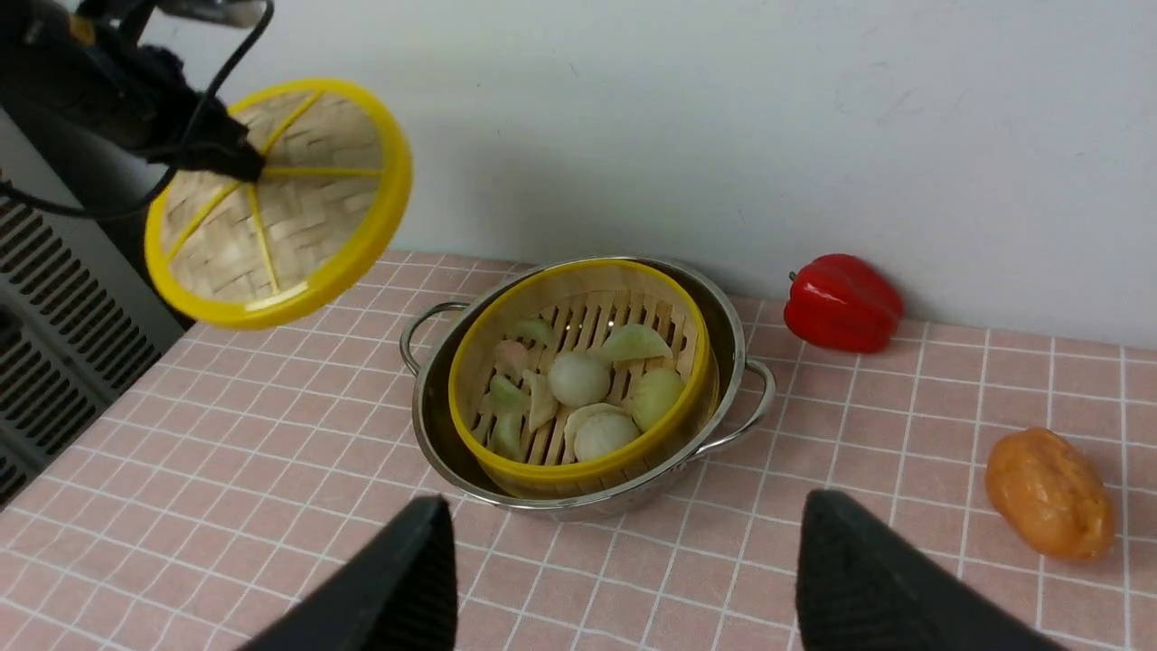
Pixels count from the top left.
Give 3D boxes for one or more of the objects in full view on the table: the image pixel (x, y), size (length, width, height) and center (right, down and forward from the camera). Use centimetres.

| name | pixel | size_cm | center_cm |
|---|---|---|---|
| metal pot | [437, 439] | [27.9, 21.4, 7.5] | [1.2, 6.9, 68.1] |
| red bell pepper | [840, 302] | [9.1, 5.6, 6.9] | [22.5, -1.3, 69.1] |

